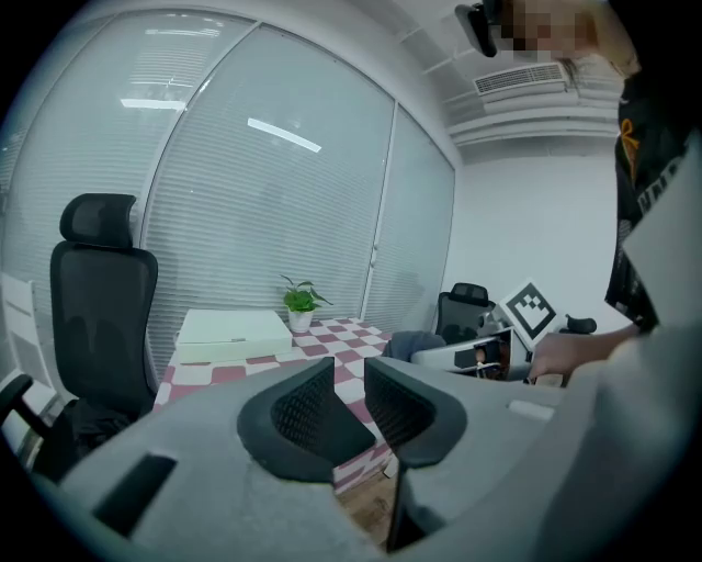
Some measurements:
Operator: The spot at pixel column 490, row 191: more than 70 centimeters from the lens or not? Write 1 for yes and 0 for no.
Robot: 1
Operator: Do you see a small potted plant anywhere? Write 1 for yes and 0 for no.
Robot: 1
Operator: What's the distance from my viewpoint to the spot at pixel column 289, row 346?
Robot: ~47.2 centimeters.
